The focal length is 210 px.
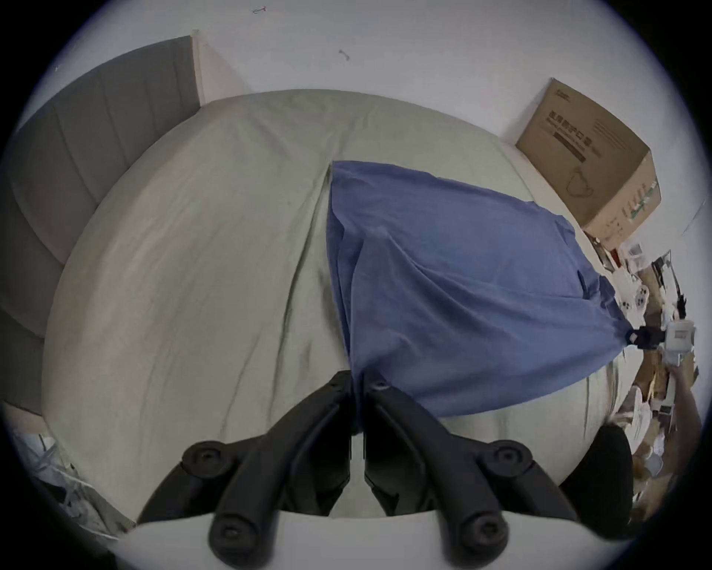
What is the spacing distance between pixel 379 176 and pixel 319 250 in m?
0.146

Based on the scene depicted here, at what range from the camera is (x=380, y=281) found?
0.186 m

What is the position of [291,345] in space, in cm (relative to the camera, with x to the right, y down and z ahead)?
(-5.4, 4.9, 16.6)

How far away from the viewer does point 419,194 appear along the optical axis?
10.24 inches

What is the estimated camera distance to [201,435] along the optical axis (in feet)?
0.377

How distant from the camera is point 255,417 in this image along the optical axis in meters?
0.134

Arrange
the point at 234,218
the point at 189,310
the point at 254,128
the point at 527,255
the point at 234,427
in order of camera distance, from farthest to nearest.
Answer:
the point at 254,128
the point at 527,255
the point at 234,218
the point at 189,310
the point at 234,427

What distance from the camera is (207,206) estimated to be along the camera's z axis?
0.224 m

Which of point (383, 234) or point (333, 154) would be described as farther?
point (333, 154)

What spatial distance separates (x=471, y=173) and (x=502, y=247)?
0.758 feet

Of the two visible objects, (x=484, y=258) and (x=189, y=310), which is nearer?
(x=189, y=310)

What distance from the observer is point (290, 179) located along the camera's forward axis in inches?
10.34

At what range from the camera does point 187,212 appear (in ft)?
0.708

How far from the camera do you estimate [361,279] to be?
18.8 cm

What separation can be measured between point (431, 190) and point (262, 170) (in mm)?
252

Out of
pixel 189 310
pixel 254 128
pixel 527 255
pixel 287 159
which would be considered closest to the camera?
pixel 189 310

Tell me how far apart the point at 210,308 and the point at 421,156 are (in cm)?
42.9

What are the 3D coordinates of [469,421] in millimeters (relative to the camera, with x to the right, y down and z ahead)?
(99, 118, 142)

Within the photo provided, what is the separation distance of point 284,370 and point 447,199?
11.45 inches

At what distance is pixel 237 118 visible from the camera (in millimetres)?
385

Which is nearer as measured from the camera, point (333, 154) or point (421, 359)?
point (421, 359)

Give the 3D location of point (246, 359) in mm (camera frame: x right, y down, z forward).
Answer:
(-92, 62, 154)

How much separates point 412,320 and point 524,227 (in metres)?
0.289
